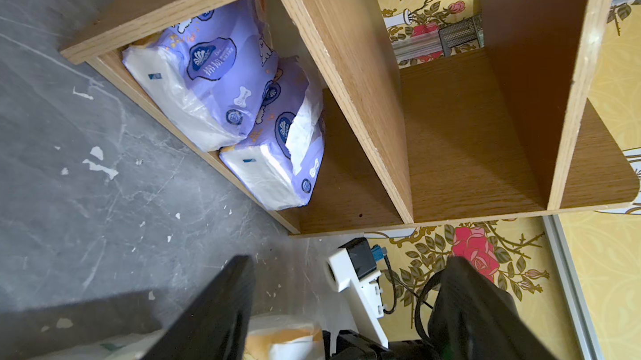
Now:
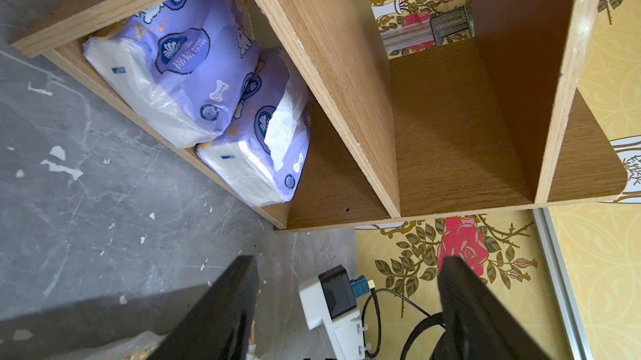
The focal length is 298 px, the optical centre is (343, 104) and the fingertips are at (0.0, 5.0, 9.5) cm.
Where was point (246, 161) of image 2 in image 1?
[267, 165]
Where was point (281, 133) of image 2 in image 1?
[300, 137]
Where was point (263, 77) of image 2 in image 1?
[282, 85]
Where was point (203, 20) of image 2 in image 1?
[230, 30]
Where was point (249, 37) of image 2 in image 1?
[269, 47]
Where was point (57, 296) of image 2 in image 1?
[95, 289]
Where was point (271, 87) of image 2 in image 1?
[290, 94]
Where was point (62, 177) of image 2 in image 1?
[100, 176]
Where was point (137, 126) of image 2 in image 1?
[166, 129]
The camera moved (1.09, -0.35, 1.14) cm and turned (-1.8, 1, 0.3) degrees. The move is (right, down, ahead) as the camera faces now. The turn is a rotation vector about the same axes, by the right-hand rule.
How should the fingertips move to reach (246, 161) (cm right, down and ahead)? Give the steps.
In image 1: (267, 165)
Lens distortion: small
Corrected for the turn = (267, 165) rotated by (1.8, -1, -0.3) degrees = (262, 156)
Shift in x = 262 − 246 = 16 px
Pixels from centre = 262 − 343 = -81 px
Depth = (focal length × move right − pixels from centre × move ahead) / shift = (298 × 1.09 − (-81) × 1.14) / 16 = (324.82 − (-92.34)) / 16 = 417.16 / 16 = 26.1 cm
Right of the camera ≈ -8.5 cm
Down from the camera ≈ 4.7 cm
From the fingertips = (right, down, depth) − fingertips = (-8.5, 4.7, 26.1) − (0.0, 5.0, 9.5) = (-8.5, -0.3, 16.6) cm
Between the fingers? no
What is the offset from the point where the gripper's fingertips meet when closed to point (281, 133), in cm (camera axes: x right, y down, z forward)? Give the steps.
In image 1: (300, 137)
Lens distortion: small
Corrected for the turn = (300, 137) rotated by (1.8, -1, -0.3) degrees = (295, 128)
Shift in x = 295 − 281 = 14 px
Pixels from centre = 295 − 343 = -48 px
Depth = (focal length × move right − pixels from centre × move ahead) / shift = (298 × 1.09 − (-48) × 1.14) / 14 = (324.82 − (-54.72)) / 14 = 379.54 / 14 = 27.1 cm
Right of the camera ≈ -5.7 cm
Down from the camera ≈ 2.4 cm
From the fingertips = (right, down, depth) − fingertips = (-5.7, 2.4, 27.1) − (0.0, 5.0, 9.5) = (-5.7, -2.6, 17.6) cm
Between the fingers? no
